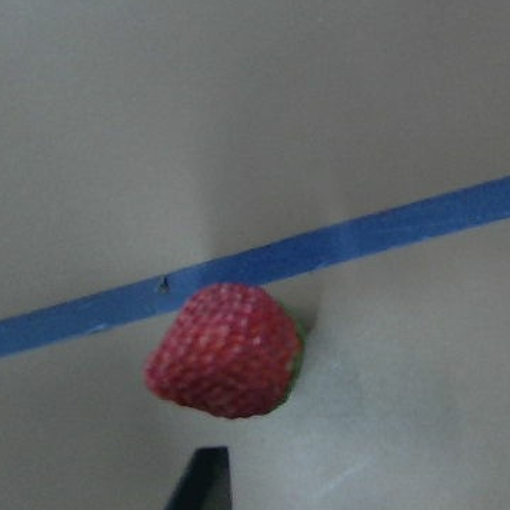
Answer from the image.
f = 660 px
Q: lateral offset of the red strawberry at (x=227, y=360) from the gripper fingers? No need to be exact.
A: left 4 cm
